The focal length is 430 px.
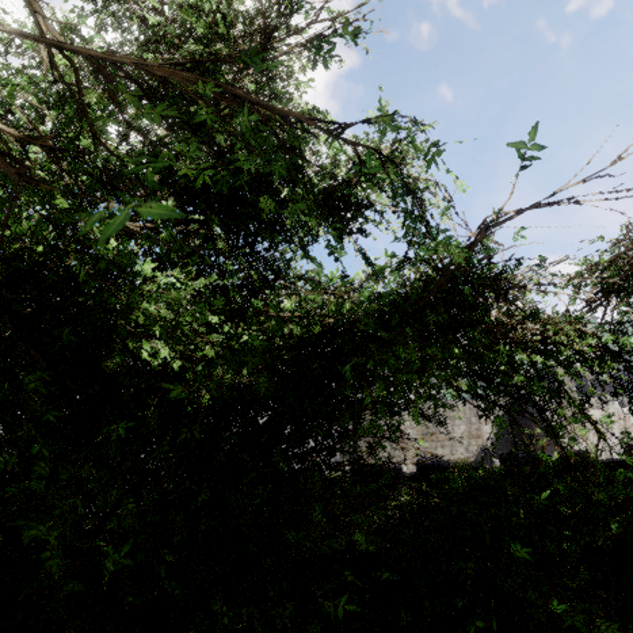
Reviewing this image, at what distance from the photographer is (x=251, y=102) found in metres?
1.39

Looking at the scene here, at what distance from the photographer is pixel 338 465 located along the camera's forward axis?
3.08m

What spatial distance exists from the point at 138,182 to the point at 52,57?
506 mm

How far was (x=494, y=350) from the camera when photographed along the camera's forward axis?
3.26m

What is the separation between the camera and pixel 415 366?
7.06ft

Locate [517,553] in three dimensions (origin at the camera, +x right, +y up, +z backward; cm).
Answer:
(143, -167, -318)

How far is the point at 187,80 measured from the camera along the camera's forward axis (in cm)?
137

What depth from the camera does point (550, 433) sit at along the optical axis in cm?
306

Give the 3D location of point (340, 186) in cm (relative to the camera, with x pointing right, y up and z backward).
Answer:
(36, 190, -618)

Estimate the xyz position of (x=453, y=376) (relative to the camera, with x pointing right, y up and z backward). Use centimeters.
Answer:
(110, -47, -349)

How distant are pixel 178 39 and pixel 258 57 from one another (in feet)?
14.2

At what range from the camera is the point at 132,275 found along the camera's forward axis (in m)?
2.10

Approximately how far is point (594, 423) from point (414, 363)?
2.15 meters

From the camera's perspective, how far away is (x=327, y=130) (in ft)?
4.64

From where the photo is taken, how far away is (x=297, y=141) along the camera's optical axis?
1.43 meters

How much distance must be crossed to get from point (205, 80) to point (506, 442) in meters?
30.7
